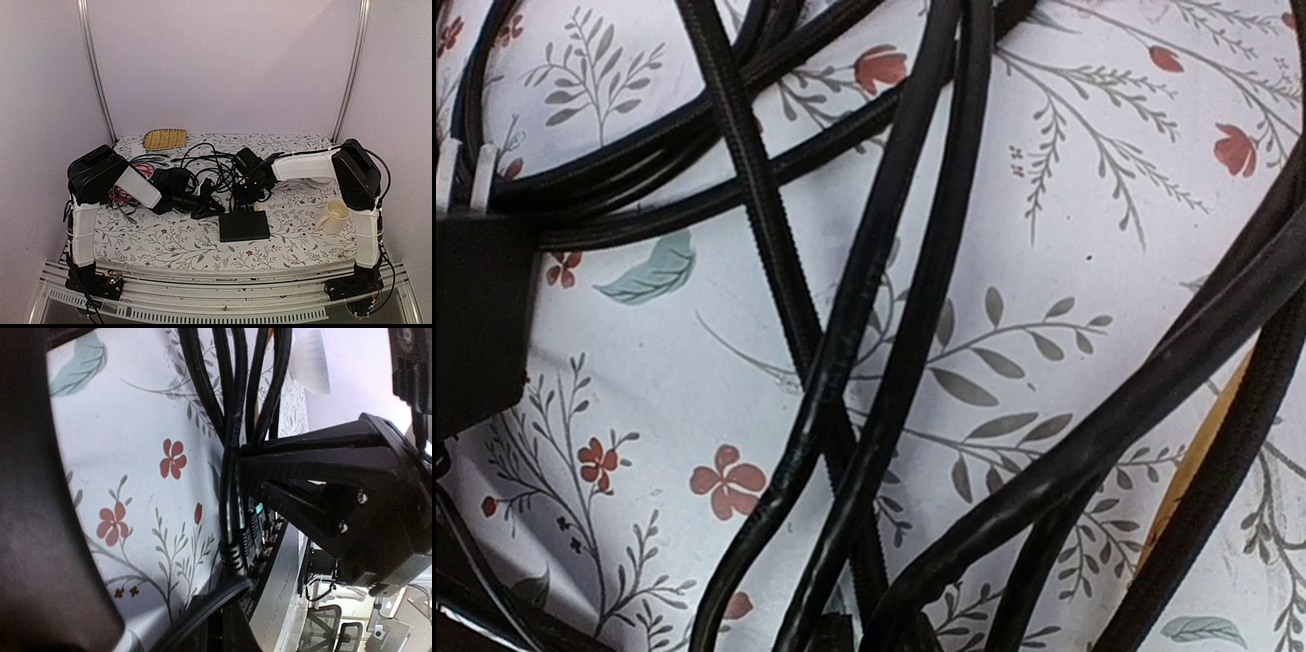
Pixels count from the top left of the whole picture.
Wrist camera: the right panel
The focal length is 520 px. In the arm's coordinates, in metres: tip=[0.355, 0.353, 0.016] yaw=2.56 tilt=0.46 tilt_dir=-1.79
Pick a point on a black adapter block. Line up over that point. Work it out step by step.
Black adapter block: at (451, 315)
Where the gripper would land: (875, 632)
Error right in the picture ≈ -0.089 m
Error up in the picture ≈ 0.066 m
Picture right, in the arm's axes = (cos(yaw), sin(yaw)) = (cos(2.56), sin(2.56)) = (-0.836, 0.549)
Picture up, in the arm's axes = (-sin(yaw), cos(yaw)) = (-0.549, -0.836)
Move = error right × picture right + error up × picture up = -0.089 × (-0.836, 0.549) + 0.066 × (-0.549, -0.836) = (0.038, -0.104) m
Goal = tip + move = (0.355, 0.353) + (0.038, -0.104) = (0.393, 0.249) m
Distance to move = √(0.038² + (-0.104)²) = 0.111 m
Already lined up (within 0.02 m)? 0.111 ≥ 0.02, so no
